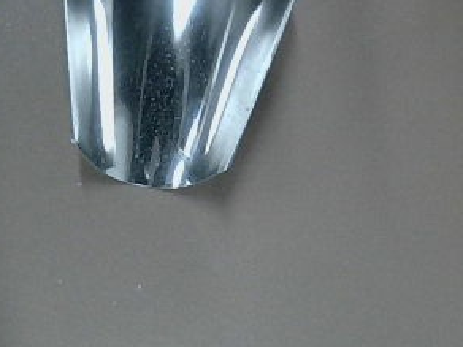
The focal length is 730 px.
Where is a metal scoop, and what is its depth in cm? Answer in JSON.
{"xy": [181, 29], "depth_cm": 30.4}
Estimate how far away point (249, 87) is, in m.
0.310
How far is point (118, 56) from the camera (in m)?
0.308
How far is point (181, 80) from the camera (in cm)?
30.9
